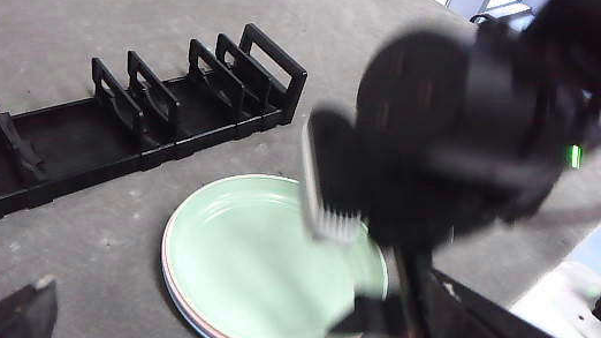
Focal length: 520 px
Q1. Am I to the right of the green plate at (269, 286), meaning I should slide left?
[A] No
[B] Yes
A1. [A]

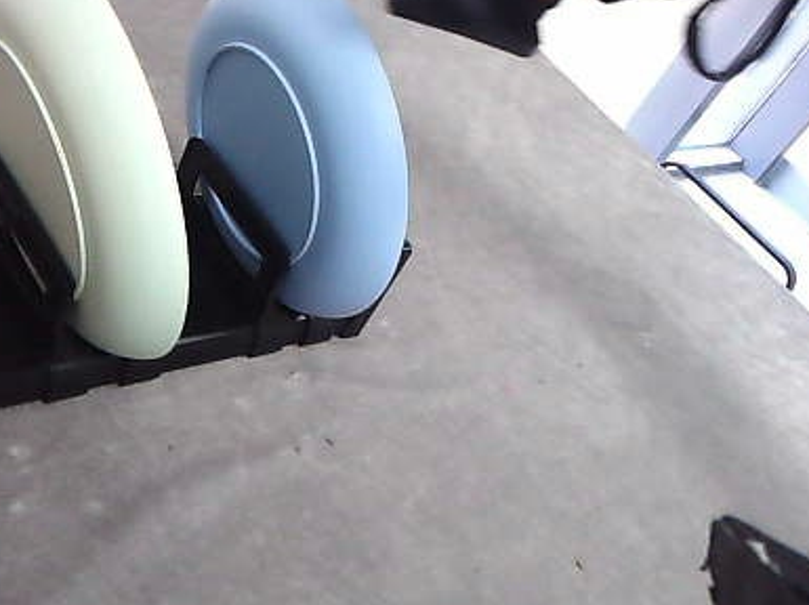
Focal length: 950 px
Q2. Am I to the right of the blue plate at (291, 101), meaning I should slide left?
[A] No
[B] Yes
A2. [B]

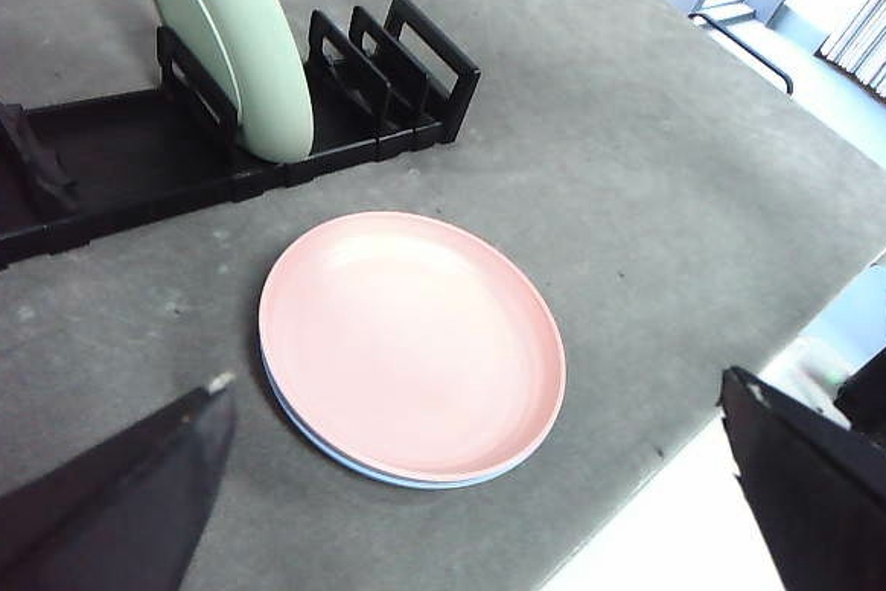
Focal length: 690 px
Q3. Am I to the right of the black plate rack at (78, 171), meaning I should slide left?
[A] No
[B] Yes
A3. [B]

